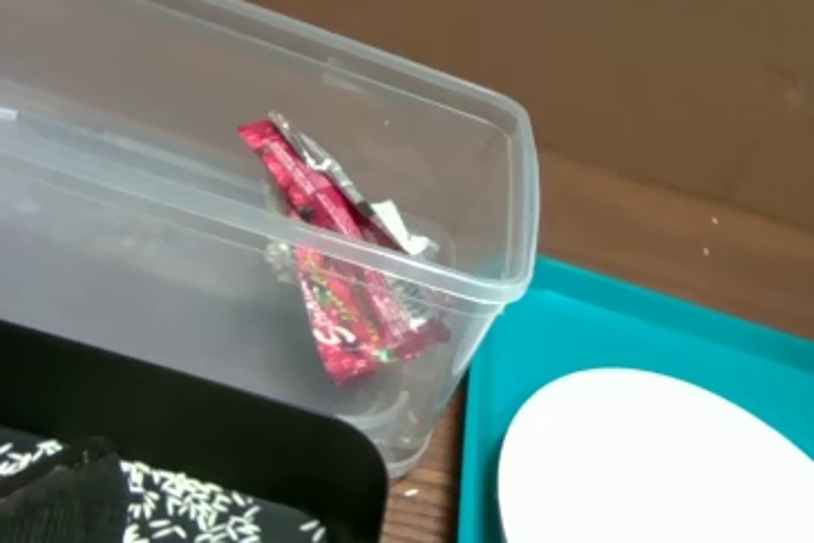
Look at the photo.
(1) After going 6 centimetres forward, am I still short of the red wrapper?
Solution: yes
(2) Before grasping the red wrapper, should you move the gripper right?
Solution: no
